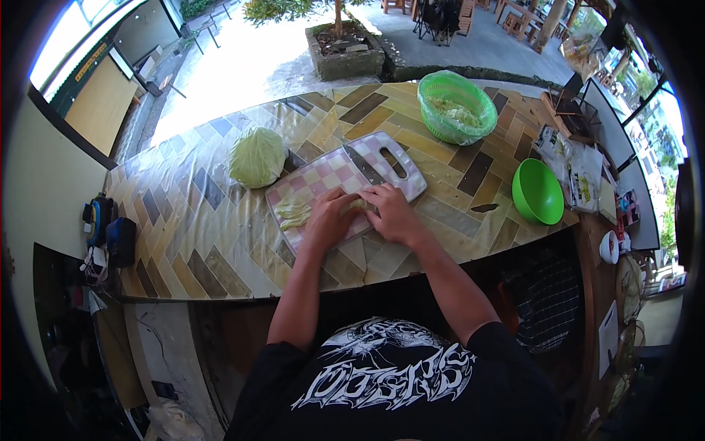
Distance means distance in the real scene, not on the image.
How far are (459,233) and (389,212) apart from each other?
21.5cm

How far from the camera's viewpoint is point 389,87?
2.151ft

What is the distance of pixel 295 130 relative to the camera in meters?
0.61

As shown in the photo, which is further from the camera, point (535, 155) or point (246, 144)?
point (535, 155)

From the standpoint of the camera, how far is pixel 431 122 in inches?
19.80

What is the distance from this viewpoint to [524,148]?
58.6cm

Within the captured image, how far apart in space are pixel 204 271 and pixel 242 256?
0.13 m

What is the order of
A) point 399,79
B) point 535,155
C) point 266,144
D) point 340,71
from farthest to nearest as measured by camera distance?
point 399,79
point 340,71
point 535,155
point 266,144

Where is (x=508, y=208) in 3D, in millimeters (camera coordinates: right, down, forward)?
(441, -16, 518)

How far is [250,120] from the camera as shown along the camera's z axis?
0.63 metres

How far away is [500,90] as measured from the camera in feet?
2.22

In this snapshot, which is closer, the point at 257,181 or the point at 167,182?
the point at 257,181

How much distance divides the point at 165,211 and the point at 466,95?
992 millimetres

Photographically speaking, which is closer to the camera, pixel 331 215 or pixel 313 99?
pixel 331 215

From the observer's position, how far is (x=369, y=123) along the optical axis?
609mm

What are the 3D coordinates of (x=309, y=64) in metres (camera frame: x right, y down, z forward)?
(-0.467, -1.715, 2.153)

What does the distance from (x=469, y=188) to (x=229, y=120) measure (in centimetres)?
77.3

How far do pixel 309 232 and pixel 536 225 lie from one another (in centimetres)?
63.0

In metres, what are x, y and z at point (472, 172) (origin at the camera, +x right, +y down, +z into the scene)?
(0.337, -0.116, 0.552)

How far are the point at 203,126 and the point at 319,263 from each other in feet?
2.16

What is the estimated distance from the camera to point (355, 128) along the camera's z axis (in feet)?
1.98

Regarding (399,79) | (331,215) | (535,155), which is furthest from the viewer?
(399,79)

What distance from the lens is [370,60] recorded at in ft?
6.11
